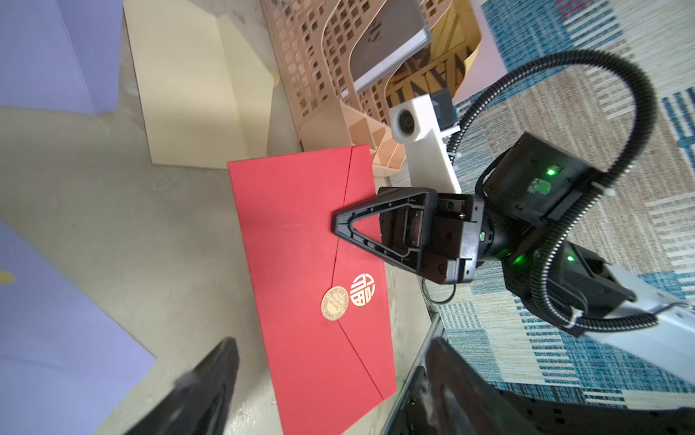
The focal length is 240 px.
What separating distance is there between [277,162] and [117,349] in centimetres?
16.7

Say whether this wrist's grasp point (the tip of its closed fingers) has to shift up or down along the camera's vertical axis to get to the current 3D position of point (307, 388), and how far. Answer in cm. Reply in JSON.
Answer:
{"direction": "down", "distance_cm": 8.8}

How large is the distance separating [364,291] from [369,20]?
414 millimetres

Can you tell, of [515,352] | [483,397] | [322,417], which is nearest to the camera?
[483,397]

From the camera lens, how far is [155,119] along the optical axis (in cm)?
23.6

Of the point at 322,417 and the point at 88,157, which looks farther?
the point at 322,417

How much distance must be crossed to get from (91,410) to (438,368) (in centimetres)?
21.3

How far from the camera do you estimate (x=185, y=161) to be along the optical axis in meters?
0.25

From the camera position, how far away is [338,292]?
0.678ft

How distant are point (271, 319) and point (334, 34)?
1.527ft

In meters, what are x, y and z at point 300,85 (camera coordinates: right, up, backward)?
(-0.057, 0.190, -0.395)

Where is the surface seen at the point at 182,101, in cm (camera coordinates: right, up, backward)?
(-16.6, 11.1, -26.3)

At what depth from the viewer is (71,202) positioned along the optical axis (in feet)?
0.57

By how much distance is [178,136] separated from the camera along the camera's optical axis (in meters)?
0.25

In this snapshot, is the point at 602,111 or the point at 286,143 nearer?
the point at 286,143

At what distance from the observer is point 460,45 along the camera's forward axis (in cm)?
47.4

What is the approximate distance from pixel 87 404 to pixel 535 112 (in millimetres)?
746

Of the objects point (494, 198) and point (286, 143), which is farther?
point (286, 143)

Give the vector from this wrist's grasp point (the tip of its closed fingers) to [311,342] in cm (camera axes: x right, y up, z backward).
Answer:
(-2.0, -4.9, -10.2)

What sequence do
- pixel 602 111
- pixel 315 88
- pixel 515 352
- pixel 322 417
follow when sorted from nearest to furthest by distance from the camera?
pixel 322 417 → pixel 315 88 → pixel 602 111 → pixel 515 352

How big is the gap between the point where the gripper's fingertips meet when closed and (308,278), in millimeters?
98

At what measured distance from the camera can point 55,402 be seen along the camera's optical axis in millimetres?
144

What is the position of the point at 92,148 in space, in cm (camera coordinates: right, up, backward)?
(-19.3, 4.7, -19.2)

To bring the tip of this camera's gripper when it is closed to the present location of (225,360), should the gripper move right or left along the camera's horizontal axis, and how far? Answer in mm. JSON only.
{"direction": "left", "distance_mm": 36}

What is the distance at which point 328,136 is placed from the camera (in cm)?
37.1

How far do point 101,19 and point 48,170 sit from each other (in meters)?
0.15

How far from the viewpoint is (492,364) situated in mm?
605
